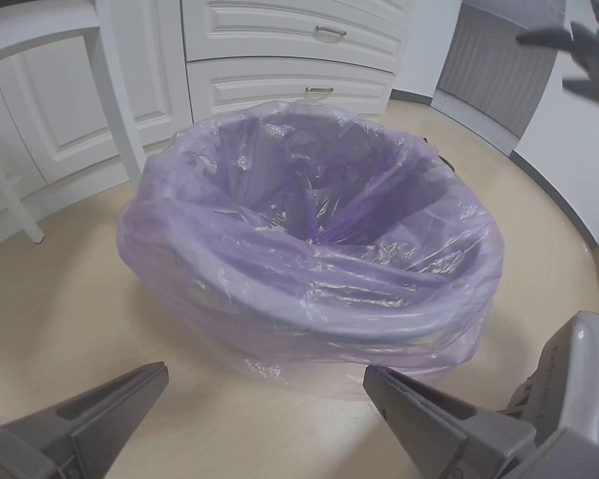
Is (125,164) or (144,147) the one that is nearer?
(125,164)

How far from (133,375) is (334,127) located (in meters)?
0.26

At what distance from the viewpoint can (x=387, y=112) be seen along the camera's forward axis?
1255 mm

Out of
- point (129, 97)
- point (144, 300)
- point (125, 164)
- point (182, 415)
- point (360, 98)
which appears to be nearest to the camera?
point (182, 415)

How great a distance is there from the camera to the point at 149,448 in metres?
0.15

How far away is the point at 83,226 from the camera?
352 millimetres

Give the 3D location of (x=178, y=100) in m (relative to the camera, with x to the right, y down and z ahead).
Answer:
(-0.271, -0.339, 0.418)

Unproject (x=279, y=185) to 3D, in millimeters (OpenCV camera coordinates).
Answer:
(-21, -61, 243)

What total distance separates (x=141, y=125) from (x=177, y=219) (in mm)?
519

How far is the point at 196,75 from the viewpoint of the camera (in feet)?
1.33

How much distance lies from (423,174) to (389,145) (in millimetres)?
49

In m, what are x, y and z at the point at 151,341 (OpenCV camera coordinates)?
(-0.208, 0.144, 0.243)

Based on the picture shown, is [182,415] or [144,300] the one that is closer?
[182,415]

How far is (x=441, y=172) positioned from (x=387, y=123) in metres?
1.12

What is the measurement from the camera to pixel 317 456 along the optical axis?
19.1 cm

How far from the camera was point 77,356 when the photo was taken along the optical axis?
0.19 m

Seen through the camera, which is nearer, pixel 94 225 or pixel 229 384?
pixel 229 384

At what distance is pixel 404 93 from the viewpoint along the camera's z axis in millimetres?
1682

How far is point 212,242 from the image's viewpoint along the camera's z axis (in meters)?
0.08

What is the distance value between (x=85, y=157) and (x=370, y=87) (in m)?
0.94

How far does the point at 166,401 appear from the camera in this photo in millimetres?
197

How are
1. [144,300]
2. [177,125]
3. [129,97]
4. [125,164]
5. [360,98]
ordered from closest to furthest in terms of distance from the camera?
1. [125,164]
2. [144,300]
3. [129,97]
4. [177,125]
5. [360,98]

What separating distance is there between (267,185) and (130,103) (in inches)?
16.86
